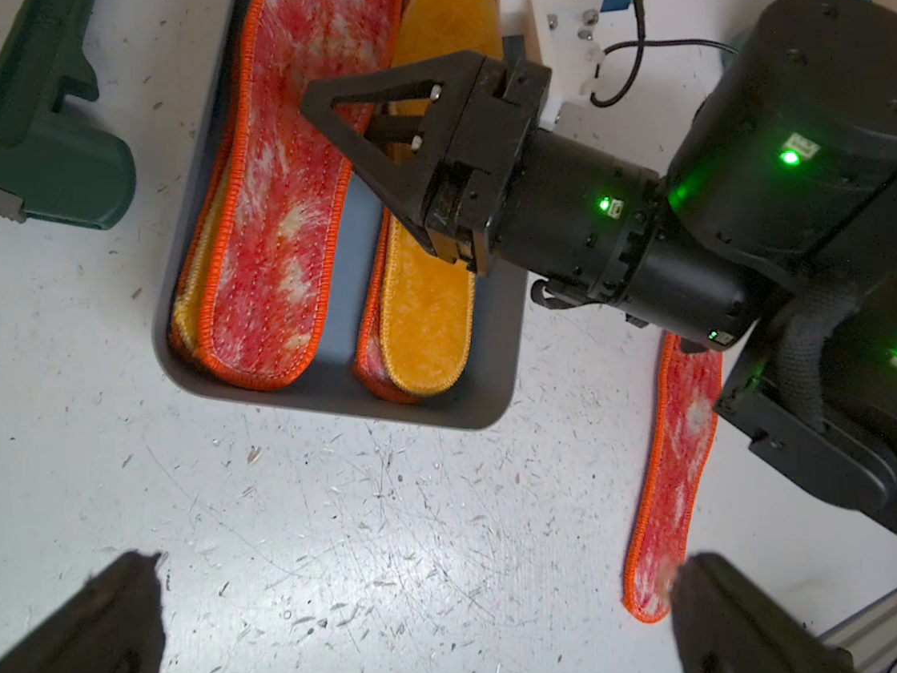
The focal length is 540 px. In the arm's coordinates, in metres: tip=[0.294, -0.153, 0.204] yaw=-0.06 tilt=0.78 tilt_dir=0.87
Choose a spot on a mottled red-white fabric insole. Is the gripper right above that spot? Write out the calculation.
Mottled red-white fabric insole: pixel (320, 26)
Spot straight below the gripper: (219, 435)
Offset right in the image ≈ 0.033 m
Offset up in the image ≈ 0.189 m
Image right, in the arm's axes = (cos(yaw), sin(yaw)) = (cos(-0.06), sin(-0.06)) = (0.998, -0.060)
Image up, in the arm's axes = (-sin(yaw), cos(yaw)) = (0.060, 0.998)
Move = offset right · image right + offset up · image up = 0.033 · (0.998, -0.060) + 0.189 · (0.060, 0.998) = (0.044, 0.187) m
Target = tip + move = (0.294, -0.153) + (0.044, 0.187) = (0.338, 0.034) m
Distance to move = √(0.044² + 0.187²) = 0.192 m
Lined up (within 0.02 m)? 0.192 ≥ 0.02, so no
